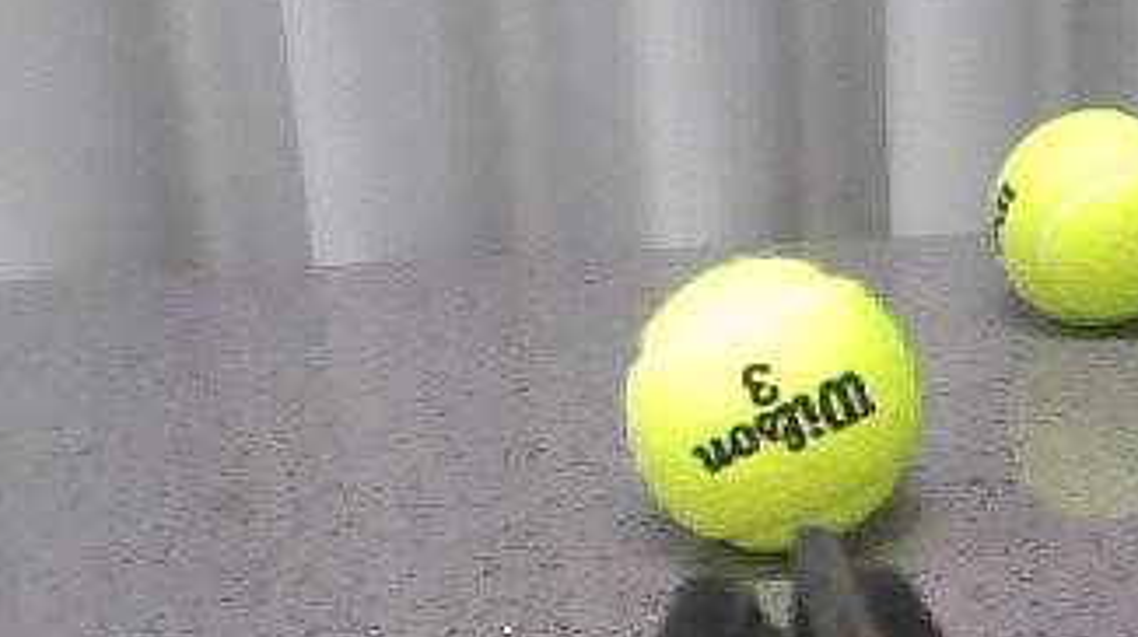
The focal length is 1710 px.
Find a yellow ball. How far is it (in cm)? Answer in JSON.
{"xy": [775, 379], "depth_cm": 37.3}
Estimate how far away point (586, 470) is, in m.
0.462
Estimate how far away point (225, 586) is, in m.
0.407
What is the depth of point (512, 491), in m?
0.450
